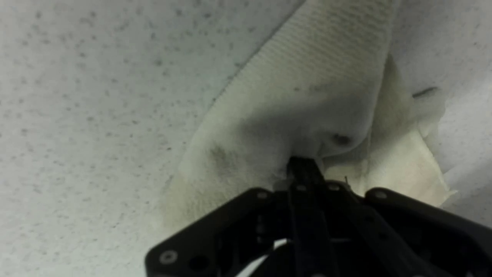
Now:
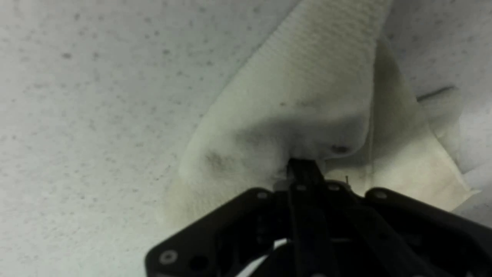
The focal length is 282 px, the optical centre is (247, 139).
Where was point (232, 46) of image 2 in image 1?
[151, 106]
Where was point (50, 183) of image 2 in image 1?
[8, 245]
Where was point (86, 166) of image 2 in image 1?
[39, 225]
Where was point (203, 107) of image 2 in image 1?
[140, 160]
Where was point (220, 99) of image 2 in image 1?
[153, 150]
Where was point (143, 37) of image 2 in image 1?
[64, 111]
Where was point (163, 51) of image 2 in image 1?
[86, 120]
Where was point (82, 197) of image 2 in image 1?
[43, 253]
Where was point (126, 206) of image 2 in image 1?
[90, 255]
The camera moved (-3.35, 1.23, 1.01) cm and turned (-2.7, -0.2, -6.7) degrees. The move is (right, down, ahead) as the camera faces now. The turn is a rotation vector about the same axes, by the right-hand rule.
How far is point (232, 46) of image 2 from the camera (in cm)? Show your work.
Same point in image 1: (151, 106)
Lens distortion: small
Corrected for the turn = (151, 106) rotated by (2.7, 0.2, 6.7) degrees = (157, 81)
Shift in x = 157 - 232 = -75 px
Pixels from centre = 157 - 247 = -90 px
Depth = (focal length × move right - pixels from centre × move ahead) / shift = (282 × (-3.35) - (-90) × 1.01) / (-75) = (-944.7 - (-90.9)) / (-75) = -853.8 / (-75) = 11.4 cm
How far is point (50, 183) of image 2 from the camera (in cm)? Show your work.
Same point in image 1: (8, 245)
Lens distortion: small
Corrected for the turn = (8, 245) rotated by (2.7, 0.2, 6.7) degrees = (3, 202)
Shift in x = 3 - 50 = -47 px
Pixels from centre = 3 - 247 = -244 px
Depth = (focal length × move right - pixels from centre × move ahead) / shift = (282 × (-3.35) - (-244) × 1.01) / (-47) = (-944.7 - (-246.44)) / (-47) = -698.26 / (-47) = 14.9 cm
